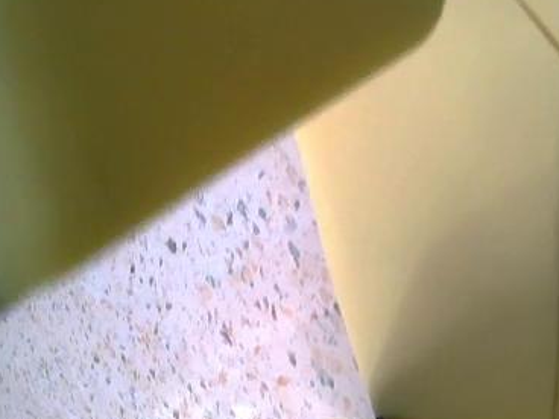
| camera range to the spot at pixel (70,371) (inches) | 8.2 |
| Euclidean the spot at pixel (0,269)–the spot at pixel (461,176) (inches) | 2.1 |
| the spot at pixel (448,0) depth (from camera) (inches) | 2.6 |
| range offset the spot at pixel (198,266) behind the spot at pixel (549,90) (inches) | 2.7 |
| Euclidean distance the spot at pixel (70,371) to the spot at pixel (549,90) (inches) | 7.5 |
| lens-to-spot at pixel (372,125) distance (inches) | 3.1 |
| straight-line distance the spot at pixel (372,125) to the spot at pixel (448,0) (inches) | 0.7 |
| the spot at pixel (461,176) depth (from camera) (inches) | 2.8 |
